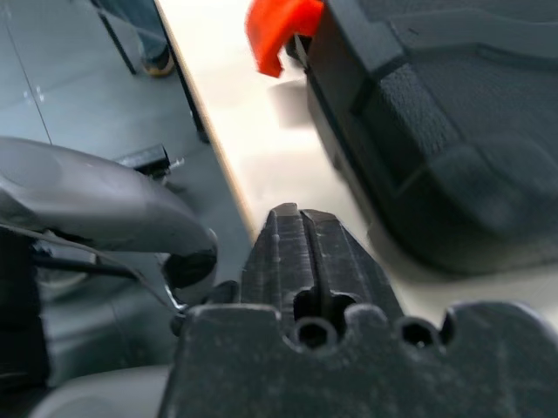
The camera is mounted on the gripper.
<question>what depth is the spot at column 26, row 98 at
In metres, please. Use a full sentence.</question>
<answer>Looking through the camera, the spot at column 26, row 98 is about 1.190m away.</answer>
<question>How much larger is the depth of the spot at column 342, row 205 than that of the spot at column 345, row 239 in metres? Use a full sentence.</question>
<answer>The spot at column 342, row 205 is farther from the camera than the spot at column 345, row 239 by 0.075m.</answer>
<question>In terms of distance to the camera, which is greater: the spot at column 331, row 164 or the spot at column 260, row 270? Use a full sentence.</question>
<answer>Ranking the spot at column 331, row 164 and the spot at column 260, row 270 by depth, the farther comes out as the spot at column 331, row 164.</answer>
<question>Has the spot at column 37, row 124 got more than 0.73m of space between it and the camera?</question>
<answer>yep</answer>
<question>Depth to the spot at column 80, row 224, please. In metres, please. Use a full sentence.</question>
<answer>Judging by eye, the spot at column 80, row 224 is 0.339m from the camera.</answer>
